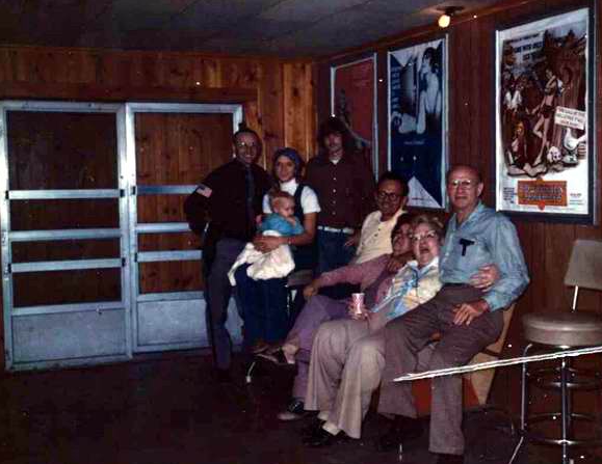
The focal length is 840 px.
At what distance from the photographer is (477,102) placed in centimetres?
518

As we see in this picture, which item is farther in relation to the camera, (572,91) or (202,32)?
(202,32)

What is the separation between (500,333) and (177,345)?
137 inches

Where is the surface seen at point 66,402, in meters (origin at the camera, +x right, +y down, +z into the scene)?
(-1.57, 1.14, 5.65)

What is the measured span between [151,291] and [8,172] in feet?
4.84

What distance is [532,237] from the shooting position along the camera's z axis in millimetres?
4780

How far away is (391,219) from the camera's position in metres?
5.34

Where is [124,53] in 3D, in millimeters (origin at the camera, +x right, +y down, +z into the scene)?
(-1405, -1422, 6734)

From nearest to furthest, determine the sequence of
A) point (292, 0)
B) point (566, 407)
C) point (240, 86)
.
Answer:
1. point (566, 407)
2. point (292, 0)
3. point (240, 86)

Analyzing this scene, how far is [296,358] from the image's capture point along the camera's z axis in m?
5.04

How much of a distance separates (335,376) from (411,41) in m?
2.50

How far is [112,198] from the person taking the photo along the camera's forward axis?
272 inches

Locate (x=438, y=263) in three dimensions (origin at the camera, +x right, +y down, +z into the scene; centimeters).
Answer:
(77, 17, 470)

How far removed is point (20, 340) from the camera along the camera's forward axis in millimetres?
6630

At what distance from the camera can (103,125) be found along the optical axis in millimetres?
6894

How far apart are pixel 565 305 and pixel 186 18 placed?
115 inches

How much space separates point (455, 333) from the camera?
13.8ft

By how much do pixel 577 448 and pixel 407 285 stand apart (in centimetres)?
123

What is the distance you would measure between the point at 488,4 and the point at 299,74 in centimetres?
265

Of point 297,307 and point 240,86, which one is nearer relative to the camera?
point 297,307

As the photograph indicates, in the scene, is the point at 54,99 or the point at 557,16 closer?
the point at 557,16

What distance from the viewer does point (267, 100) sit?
7.23 metres

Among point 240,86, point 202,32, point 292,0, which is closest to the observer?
point 292,0
